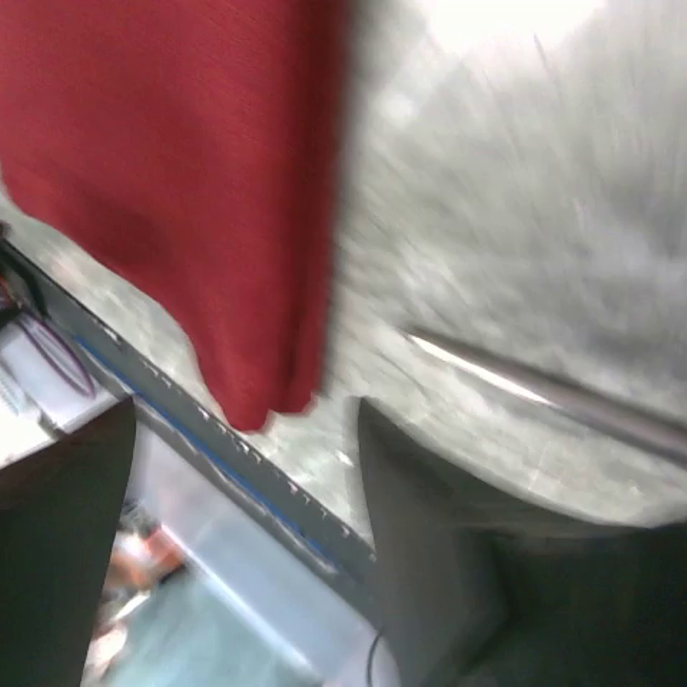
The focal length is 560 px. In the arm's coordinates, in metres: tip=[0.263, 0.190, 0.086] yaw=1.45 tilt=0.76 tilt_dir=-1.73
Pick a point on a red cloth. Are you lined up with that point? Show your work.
Red cloth: pixel (165, 129)
Going straight down, the gripper lands at: (393, 284)
Gap right in the image ≈ -0.093 m
Gap up in the image ≈ 0.025 m
Image right, in the arm's axes = (cos(yaw), sin(yaw)) = (cos(1.45), sin(1.45)) = (0.121, 0.993)
Image up, in the arm's axes = (-sin(yaw), cos(yaw)) = (-0.993, 0.121)
Move = gap right × image right + gap up × image up = -0.093 × (0.121, 0.993) + 0.025 × (-0.993, 0.121) = (-0.036, -0.089) m
New position = tip + move = (0.263, 0.190) + (-0.036, -0.089) = (0.227, 0.101) m
Length of the move = √((-0.036)² + (-0.089)²) = 0.096 m
Lined up (within 0.02 m)? 0.096 ≥ 0.02, so no
